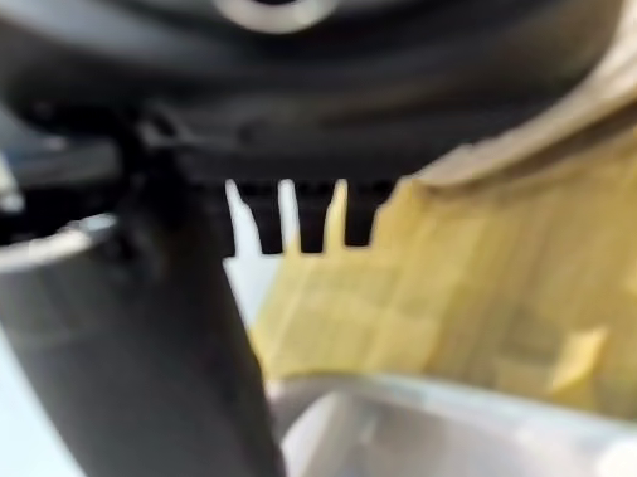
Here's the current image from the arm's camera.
- Estimate the true distance between the spot at pixel [145, 413] and the spot at pixel [214, 297]. Roughly is fine.
- 23 millimeters
- Please tell me whether the spot at pixel [293, 436] or the spot at pixel [214, 297] is farther from the camera.
- the spot at pixel [293, 436]
- Taking the spot at pixel [403, 16] as the closer one, how much farther is the spot at pixel [331, 436]? Roughly is fine.
- 122 millimeters
- How far does the camera sit from the spot at pixel [237, 454]? Roughly is fine.
- 76 millimeters
- Work out how far the spot at pixel [145, 413] is from the camera's viewpoint. Roughly is fine.
- 64 millimeters
